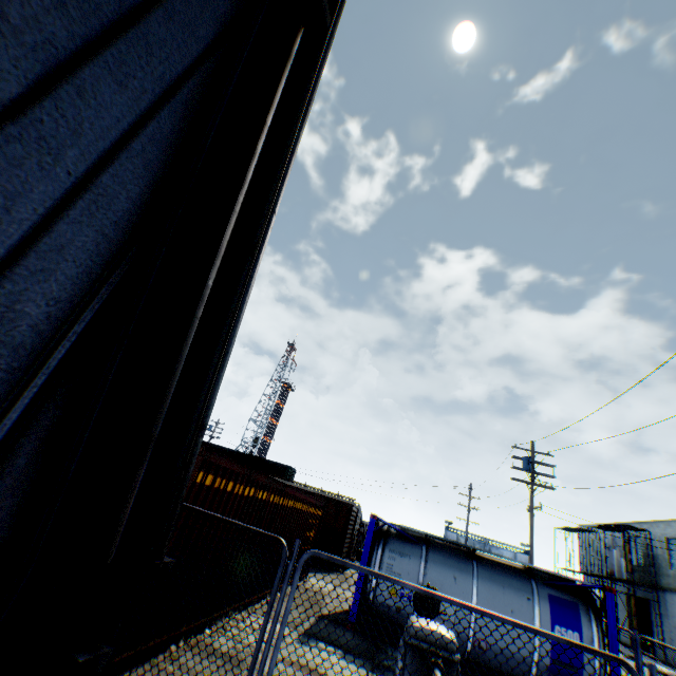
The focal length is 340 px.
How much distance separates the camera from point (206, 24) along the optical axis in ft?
7.50

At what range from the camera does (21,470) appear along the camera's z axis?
5.45ft

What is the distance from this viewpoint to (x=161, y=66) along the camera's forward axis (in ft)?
6.59

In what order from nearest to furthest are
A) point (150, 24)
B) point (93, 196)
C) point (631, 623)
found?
point (93, 196) < point (150, 24) < point (631, 623)

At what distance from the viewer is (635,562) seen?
1246 inches

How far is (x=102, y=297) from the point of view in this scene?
1.91 meters

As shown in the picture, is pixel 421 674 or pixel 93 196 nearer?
pixel 93 196

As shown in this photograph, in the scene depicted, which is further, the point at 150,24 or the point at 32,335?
the point at 150,24

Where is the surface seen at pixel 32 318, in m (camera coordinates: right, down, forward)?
(-1.44, -0.09, 1.59)

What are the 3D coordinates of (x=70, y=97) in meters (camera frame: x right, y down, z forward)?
(-1.25, -1.13, 1.58)

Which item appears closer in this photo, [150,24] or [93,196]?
[93,196]

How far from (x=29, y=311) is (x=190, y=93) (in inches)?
67.5

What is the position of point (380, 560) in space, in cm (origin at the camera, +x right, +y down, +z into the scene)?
(132, 689, 1047)

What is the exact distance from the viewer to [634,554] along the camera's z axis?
105 feet

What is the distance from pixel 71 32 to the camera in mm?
1542

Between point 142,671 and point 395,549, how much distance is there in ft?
25.3

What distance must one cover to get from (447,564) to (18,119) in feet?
41.7

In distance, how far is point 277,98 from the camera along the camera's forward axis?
10.0ft

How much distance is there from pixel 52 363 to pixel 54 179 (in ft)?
2.93

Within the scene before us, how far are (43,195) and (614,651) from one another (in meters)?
14.2

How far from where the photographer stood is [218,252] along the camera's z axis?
2631 millimetres

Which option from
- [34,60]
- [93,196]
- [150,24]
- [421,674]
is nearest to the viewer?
[34,60]

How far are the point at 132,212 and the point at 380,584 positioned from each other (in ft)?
38.7
